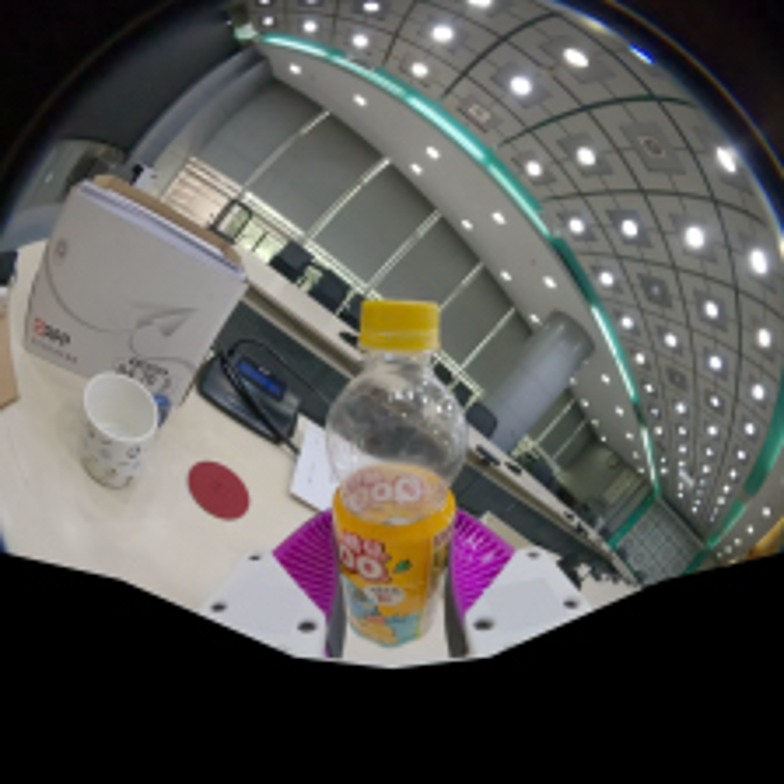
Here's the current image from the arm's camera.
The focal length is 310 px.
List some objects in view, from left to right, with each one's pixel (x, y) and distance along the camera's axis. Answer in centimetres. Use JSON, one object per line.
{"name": "red round coaster", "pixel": [218, 491], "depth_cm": 32.8}
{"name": "black electronic device", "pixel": [278, 418], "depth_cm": 53.3}
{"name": "black chair", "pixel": [292, 260], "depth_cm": 403.8}
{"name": "white paper sheet", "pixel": [313, 481], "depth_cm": 49.2}
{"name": "black chair", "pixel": [330, 292], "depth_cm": 438.7}
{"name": "black chair", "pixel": [463, 393], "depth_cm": 664.2}
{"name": "black chair", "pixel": [477, 414], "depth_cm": 369.0}
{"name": "black chair", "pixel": [537, 467], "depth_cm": 388.4}

